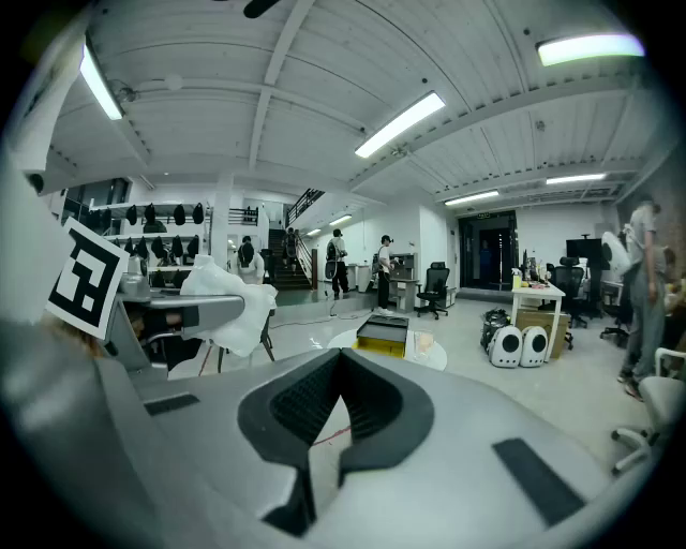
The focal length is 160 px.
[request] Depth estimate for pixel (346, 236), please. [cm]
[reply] 526.6 centimetres or so.
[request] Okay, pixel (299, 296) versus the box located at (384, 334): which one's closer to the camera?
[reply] That would be the box located at (384, 334).
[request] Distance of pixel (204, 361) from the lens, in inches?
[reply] About 54.3 inches from the camera.
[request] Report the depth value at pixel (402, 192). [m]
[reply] 3.496 metres or so.
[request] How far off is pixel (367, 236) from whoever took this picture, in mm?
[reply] Depth: 4508 millimetres.
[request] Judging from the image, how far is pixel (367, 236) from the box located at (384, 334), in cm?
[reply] Close to 410.1 centimetres.
